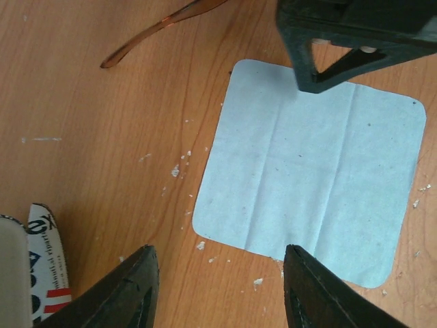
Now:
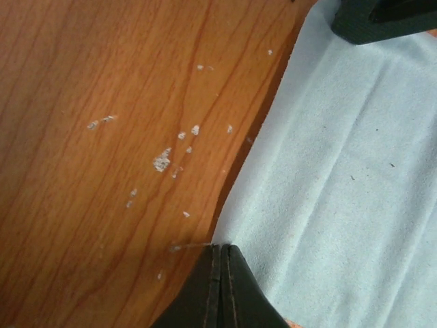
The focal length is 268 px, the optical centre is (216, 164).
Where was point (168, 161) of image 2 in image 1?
[178, 171]
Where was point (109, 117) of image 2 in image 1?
[147, 155]
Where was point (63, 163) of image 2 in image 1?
[131, 180]
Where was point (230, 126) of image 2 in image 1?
[206, 148]
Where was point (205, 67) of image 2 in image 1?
[189, 120]
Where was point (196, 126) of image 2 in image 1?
[189, 151]
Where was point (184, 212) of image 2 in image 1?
[189, 195]
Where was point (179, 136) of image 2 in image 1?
[182, 157]
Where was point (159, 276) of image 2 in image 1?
[182, 228]
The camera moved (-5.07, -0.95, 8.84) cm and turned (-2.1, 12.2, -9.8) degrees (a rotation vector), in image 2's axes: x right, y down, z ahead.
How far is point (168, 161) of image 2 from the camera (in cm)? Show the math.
Same point in image 1: (178, 171)
Lens distortion: small
Without the rotation = (178, 171) rotated by (2.1, -12.2, 9.8) degrees = (117, 149)
Parallax in x = 117 - 168 = -51 px
Pixels from centre = 117 - 216 = -99 px
Depth = (focal length * move right - pixels from centre * move ahead) / parallax = (268 * (-5.07) - (-99) * 8.84) / (-51) = (-1358.76 - (-875.16)) / (-51) = -483.6 / (-51) = 9.5 cm
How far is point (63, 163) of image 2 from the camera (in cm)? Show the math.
Same point in image 1: (131, 180)
Lens distortion: small
Without the rotation = (131, 180) rotated by (2.1, -12.2, 9.8) degrees = (62, 150)
Parallax in y = 150 - 163 = -13 px
Pixels from centre = 150 - 164 = -14 px
Depth = (focal length * move down - pixels from centre * move ahead) / parallax = (268 * (-0.95) - (-14) * 8.84) / (-13) = (-254.6 - (-123.76)) / (-13) = -130.84 / (-13) = 10.1 cm
